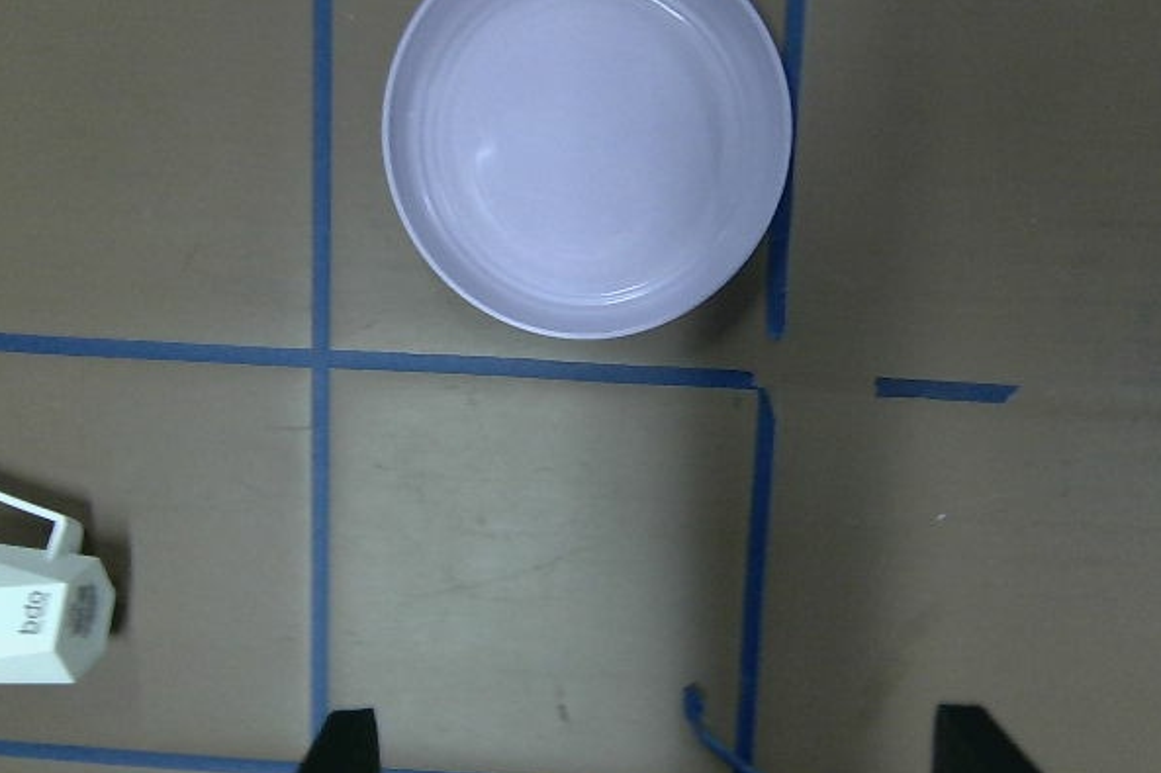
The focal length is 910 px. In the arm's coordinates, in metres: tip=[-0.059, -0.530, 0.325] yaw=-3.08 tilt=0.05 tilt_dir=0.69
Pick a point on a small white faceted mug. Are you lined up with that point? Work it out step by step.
Small white faceted mug: pixel (34, 607)
Going straight down, the gripper lands at: (636, 416)
Error right in the image ≈ -0.302 m
Error up in the image ≈ -0.086 m
Image right, in the arm's axes = (cos(yaw), sin(yaw)) = (cos(-3.08), sin(-3.08)) = (-0.998, -0.062)
Image up, in the arm's axes = (-sin(yaw), cos(yaw)) = (0.062, -0.998)
Move = error right × image right + error up × image up = -0.302 × (-0.998, -0.062) + (-0.086) × (0.062, -0.998) = (0.296, 0.105) m
Goal = tip + move = (-0.059, -0.530) + (0.296, 0.105) = (0.237, -0.425) m
Length of the move = √(0.296² + 0.105²) = 0.314 m
Lined up (within 0.02 m)? 0.314 ≥ 0.02, so no
